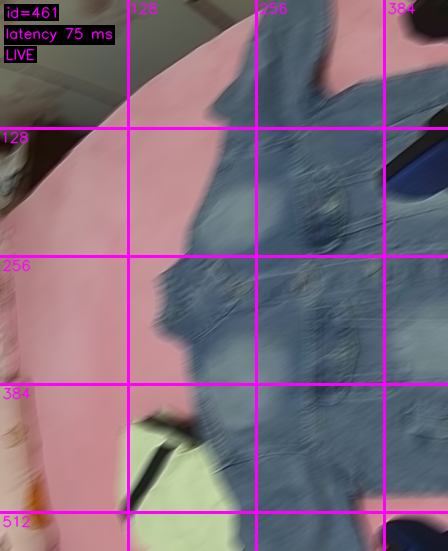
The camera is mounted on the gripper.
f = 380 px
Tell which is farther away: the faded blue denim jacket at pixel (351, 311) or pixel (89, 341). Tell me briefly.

I think pixel (89, 341).

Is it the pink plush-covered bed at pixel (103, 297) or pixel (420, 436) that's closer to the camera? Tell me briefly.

Pixel (420, 436) is in front.

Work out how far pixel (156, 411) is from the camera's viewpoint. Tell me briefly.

Maybe 688 mm.

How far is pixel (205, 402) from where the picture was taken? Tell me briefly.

Approximately 565 mm.

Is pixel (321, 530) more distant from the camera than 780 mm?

No

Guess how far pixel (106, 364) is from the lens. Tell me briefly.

The camera is 823 mm from pixel (106, 364).

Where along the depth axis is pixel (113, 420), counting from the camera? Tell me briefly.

Pixel (113, 420) sits about 788 mm away.

